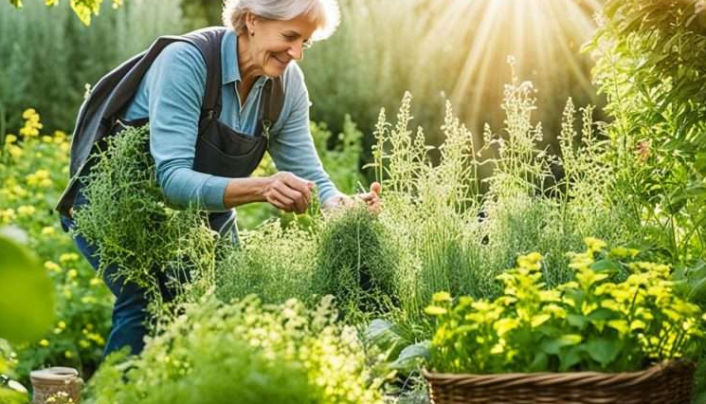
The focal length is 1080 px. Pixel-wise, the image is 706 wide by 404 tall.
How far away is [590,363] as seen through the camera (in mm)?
2638

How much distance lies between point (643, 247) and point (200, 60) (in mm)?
1606

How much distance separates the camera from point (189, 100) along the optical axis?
3.65 meters

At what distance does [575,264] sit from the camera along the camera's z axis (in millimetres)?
2710

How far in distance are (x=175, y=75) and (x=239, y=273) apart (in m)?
0.76

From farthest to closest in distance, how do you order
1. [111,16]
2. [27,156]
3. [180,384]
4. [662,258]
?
1. [111,16]
2. [27,156]
3. [662,258]
4. [180,384]

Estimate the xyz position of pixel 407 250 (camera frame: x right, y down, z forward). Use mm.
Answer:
(191, 170, 3776)

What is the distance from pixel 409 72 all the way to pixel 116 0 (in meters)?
4.53

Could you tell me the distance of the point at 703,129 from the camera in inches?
138

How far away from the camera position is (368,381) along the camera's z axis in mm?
3450

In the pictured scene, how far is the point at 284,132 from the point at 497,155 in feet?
13.4

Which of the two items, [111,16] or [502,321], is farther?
[111,16]

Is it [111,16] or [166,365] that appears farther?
[111,16]

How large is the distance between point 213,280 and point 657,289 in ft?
4.48

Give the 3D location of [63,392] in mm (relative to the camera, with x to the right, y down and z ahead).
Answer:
(-1147, 754, 4253)

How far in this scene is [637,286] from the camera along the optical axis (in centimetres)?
268

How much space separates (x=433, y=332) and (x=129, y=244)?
104 centimetres

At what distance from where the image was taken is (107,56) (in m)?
8.65

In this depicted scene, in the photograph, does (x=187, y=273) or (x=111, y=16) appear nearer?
(x=187, y=273)

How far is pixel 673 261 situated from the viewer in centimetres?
362

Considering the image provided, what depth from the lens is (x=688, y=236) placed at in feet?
11.6

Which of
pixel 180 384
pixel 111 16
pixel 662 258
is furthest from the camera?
pixel 111 16

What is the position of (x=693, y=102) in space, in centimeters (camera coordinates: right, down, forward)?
(109, -32, 354)
